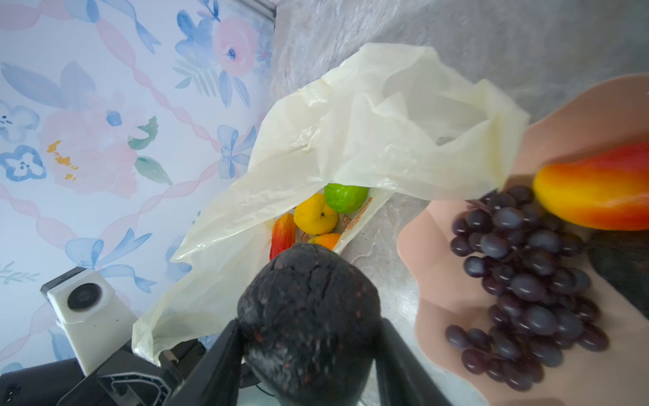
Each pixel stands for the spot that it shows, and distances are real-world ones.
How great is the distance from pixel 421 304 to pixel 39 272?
0.707 m

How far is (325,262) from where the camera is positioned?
8.8 centimetres

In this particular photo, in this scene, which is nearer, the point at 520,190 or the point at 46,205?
the point at 520,190

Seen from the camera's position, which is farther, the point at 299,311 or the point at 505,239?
the point at 505,239

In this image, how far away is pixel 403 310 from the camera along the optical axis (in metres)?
0.308

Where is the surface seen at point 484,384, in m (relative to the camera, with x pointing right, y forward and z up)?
(0.154, 0.196, -0.146)

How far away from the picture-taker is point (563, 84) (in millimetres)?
202

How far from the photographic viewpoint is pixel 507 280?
0.183 m

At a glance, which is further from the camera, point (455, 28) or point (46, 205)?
point (46, 205)

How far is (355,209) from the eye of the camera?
35.2cm

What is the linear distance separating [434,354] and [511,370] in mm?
55

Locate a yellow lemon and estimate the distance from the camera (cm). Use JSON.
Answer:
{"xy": [316, 214], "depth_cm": 37.8}

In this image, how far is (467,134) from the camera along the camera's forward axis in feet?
0.407

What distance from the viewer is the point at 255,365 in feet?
0.258

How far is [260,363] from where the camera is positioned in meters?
0.077

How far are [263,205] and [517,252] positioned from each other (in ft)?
0.746

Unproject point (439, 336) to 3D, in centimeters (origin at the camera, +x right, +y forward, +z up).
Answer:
(12.9, 22.1, -12.1)

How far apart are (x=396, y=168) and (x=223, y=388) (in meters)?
0.138

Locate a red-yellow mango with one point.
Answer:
(282, 235)
